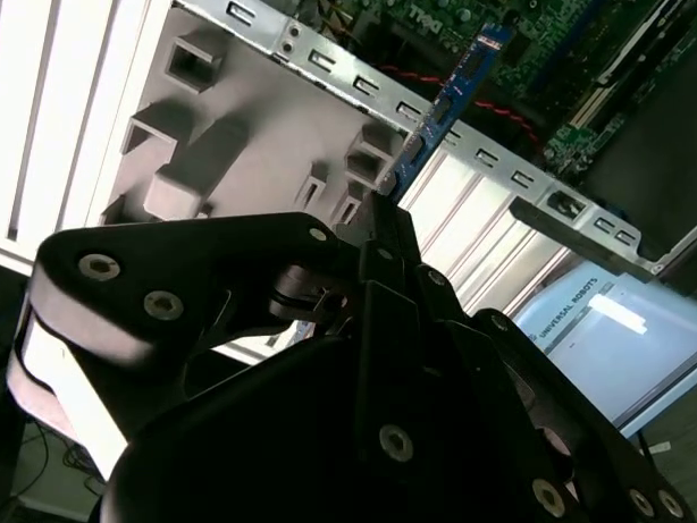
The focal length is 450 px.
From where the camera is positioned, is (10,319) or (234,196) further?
(10,319)

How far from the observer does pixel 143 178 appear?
1.303ft

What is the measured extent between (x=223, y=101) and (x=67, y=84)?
128mm

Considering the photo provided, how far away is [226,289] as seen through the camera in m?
0.096

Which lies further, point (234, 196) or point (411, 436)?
point (234, 196)

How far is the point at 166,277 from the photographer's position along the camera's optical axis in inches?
3.09

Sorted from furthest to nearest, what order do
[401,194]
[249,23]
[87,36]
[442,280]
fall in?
[87,36]
[249,23]
[401,194]
[442,280]

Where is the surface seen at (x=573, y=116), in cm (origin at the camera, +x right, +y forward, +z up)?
(17.4, 34.1, 11.2)

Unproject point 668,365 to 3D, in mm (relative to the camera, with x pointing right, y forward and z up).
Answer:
(354, 492, -116)

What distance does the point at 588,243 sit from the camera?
26.3cm

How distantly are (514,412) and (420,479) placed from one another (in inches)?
1.09

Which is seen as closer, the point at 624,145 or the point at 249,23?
the point at 249,23

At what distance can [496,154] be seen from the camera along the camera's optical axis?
21.2 centimetres

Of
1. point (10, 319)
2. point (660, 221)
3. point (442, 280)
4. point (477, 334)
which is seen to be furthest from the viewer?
point (10, 319)

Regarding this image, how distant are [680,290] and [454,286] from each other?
225mm

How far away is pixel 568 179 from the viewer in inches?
15.02

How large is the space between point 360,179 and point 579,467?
286mm

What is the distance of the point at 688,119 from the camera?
30.0 cm

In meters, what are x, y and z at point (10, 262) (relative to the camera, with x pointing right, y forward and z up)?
(-0.345, 0.457, -0.001)

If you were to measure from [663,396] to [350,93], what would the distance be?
54.4 centimetres

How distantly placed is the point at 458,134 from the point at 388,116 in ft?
0.111

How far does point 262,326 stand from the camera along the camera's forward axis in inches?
4.17

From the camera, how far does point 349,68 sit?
7.66 inches
